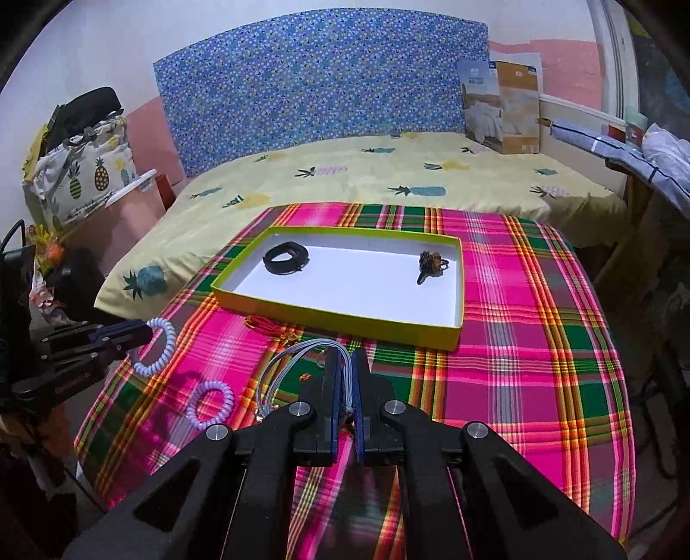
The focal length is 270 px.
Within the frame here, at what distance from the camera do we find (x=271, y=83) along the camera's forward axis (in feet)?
3.472

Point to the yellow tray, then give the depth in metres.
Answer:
[341, 317], 0.239 metres

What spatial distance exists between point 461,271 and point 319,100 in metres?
1.366

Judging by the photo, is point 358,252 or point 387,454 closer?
point 387,454

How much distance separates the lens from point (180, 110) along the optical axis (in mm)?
1037

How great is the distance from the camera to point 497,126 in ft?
3.256

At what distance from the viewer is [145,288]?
59.0 centimetres

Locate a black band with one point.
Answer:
(286, 259)

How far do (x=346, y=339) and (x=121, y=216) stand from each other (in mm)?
1064

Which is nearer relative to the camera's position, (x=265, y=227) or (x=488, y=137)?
(x=265, y=227)

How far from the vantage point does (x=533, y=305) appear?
24.8cm

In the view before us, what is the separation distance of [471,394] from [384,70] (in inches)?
61.11

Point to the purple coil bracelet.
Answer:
[211, 405]

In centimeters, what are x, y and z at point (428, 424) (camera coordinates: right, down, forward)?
(2.4, 3.9, 6.6)

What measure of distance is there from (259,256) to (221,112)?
51.25 inches

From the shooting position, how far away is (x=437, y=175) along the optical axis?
79.5 cm

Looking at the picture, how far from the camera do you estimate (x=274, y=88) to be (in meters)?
1.080

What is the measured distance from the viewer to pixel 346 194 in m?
0.716

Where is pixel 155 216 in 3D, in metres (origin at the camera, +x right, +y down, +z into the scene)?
(-0.887, -0.346, 0.990)

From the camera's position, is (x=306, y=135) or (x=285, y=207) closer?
(x=285, y=207)
